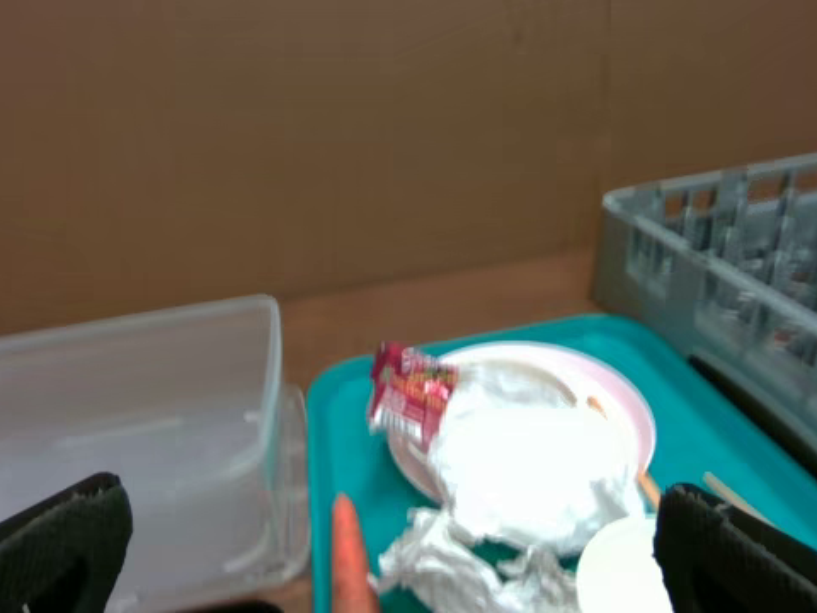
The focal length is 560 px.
**If the photo were flipped upside down, which of the orange carrot or the red wrapper would end up nearer the bottom edge?**
The red wrapper.

**If the robot must leave behind whichever item appears nearer the bottom of the photo, which of the red wrapper or the orange carrot does it take?**
The red wrapper.

